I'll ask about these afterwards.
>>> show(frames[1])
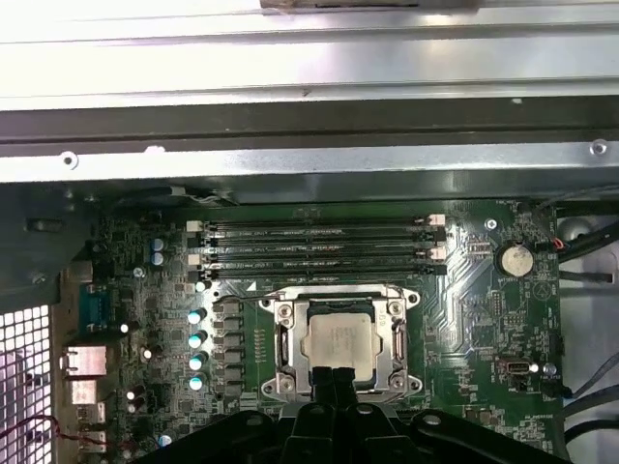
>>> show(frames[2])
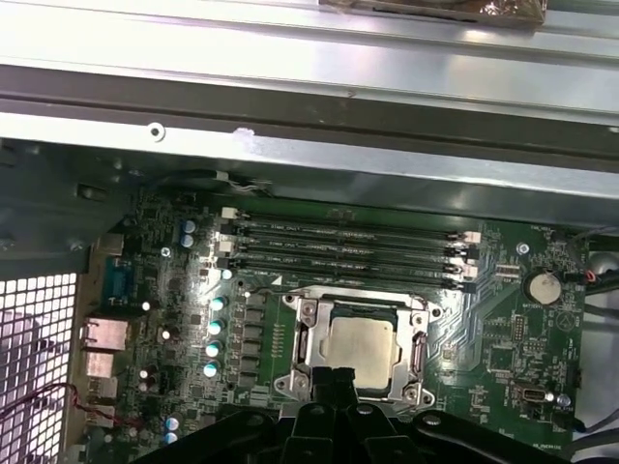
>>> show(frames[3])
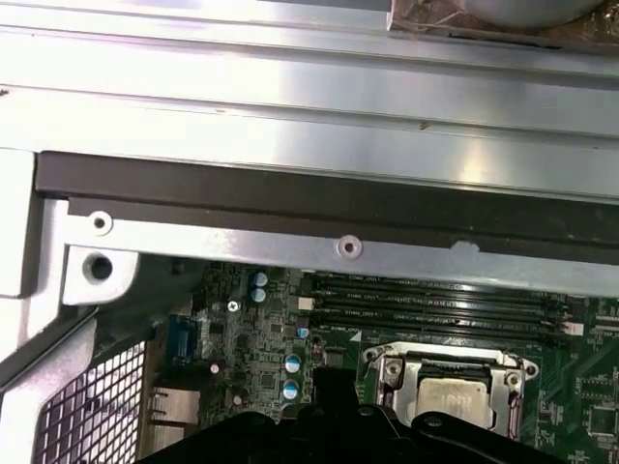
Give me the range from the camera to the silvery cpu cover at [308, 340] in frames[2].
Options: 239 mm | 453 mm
239 mm
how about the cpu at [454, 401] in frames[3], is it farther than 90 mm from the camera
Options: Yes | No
Yes
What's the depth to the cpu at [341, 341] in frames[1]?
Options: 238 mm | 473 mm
238 mm
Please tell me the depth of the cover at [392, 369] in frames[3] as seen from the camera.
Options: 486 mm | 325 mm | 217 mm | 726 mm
217 mm
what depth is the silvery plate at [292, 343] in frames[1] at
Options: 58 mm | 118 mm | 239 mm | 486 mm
239 mm
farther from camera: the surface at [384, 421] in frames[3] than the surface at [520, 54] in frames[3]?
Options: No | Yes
No
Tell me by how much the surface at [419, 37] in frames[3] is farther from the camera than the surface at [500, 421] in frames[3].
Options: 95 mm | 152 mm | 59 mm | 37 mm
37 mm
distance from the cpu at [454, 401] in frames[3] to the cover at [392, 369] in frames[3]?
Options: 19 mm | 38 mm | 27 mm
38 mm
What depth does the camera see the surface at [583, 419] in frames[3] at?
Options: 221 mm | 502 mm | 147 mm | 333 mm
221 mm
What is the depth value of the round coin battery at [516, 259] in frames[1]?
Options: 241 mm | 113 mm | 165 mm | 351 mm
241 mm
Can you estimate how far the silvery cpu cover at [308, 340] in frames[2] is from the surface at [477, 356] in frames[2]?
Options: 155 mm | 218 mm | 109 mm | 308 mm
109 mm
